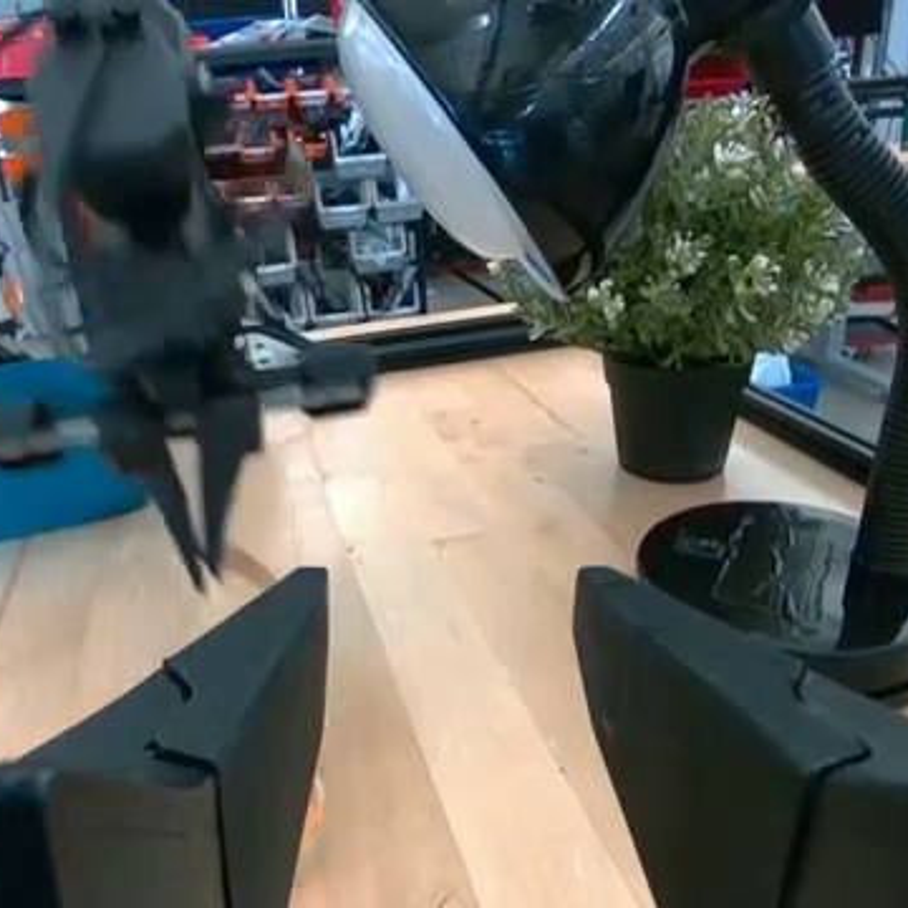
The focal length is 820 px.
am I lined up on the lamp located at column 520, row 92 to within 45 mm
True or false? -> false
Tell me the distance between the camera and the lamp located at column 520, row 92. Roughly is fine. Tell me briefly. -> Maybe 223 mm.
